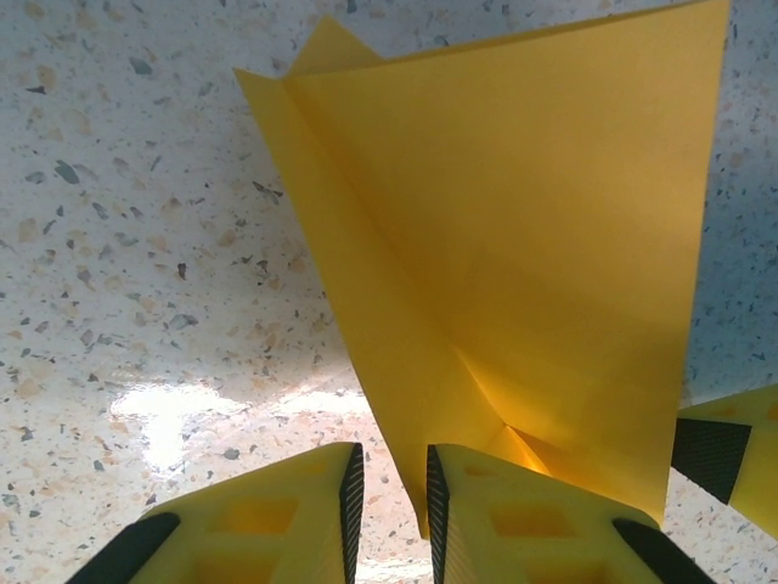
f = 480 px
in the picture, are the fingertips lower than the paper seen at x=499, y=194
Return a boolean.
True.

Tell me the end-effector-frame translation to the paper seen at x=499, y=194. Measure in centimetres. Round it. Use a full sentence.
In the end effector's own frame, reaching the paper seen at x=499, y=194 takes a move of 2 centimetres to the right, 5 centimetres up and 2 centimetres forward.

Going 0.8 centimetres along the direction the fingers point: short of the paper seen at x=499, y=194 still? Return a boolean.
true

